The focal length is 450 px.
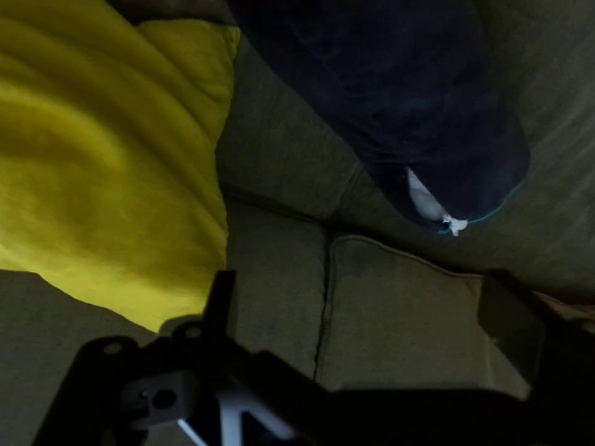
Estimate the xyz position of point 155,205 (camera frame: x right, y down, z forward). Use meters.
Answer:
(-0.128, -0.015, 0.404)

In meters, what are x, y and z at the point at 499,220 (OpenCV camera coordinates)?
(0.314, -0.003, 0.724)

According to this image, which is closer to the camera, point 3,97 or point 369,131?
point 3,97

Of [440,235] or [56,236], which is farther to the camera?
[440,235]

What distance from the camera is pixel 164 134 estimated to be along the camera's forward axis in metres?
0.444

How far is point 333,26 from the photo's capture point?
15.46 inches

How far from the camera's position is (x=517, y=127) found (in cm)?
51.9

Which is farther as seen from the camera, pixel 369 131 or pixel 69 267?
pixel 369 131

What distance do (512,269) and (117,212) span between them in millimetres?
659

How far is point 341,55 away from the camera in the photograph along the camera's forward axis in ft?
1.341

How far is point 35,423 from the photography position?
0.445 meters

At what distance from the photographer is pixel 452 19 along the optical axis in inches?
16.66

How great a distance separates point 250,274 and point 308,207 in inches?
6.52

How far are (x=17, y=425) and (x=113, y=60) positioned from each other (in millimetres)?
377

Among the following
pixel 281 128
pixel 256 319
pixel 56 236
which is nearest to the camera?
pixel 56 236

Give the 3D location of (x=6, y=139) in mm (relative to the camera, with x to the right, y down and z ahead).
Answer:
(-240, -69, 365)

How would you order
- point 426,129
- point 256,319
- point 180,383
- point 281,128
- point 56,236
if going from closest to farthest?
point 180,383 → point 56,236 → point 426,129 → point 256,319 → point 281,128

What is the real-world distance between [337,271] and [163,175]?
1.037ft

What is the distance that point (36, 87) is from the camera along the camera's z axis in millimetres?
375

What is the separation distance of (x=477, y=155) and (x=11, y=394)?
543 millimetres

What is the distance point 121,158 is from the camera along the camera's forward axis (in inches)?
15.53

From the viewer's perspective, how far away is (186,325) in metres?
0.114

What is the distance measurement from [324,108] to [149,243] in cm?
22.5
